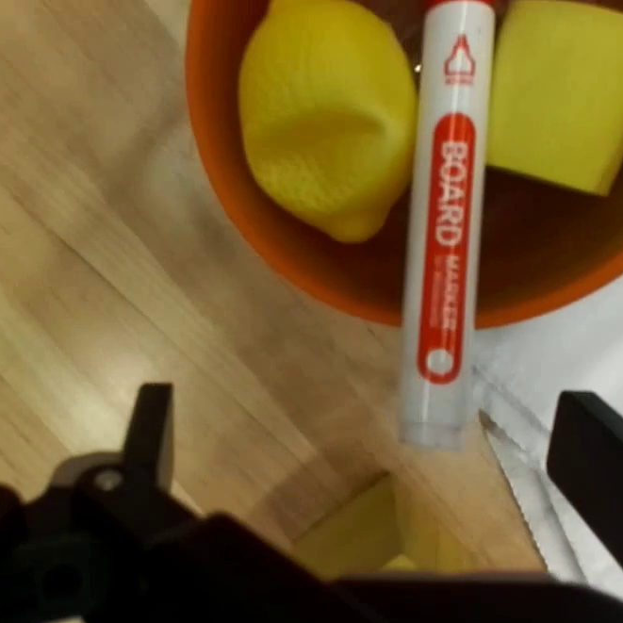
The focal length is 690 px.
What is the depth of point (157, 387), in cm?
15.0
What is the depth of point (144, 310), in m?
0.249
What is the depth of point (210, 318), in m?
0.246
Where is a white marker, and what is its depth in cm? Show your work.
Position in the image: (446, 221)
Opposite edges: (408, 221), (480, 225)
Span in the image = sqrt((480 - 408)^2 + (225 - 221)^2) = 72 px
Physical span ≈ 1.6 cm
Distance = focal length * physical span / span in the image = 690 * 1.6 / 72 = 15.3 cm
